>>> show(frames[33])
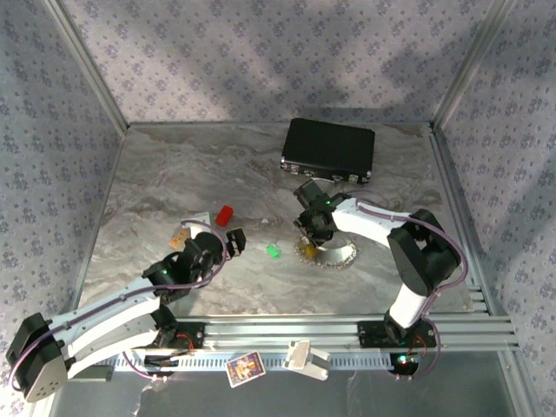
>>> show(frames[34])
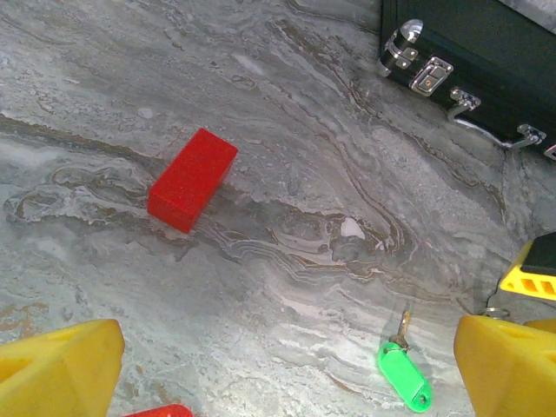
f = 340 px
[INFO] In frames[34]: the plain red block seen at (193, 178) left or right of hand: Left
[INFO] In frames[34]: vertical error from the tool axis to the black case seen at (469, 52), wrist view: Up 0.068 m
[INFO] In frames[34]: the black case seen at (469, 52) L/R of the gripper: Right
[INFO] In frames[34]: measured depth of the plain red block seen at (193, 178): 0.206 m
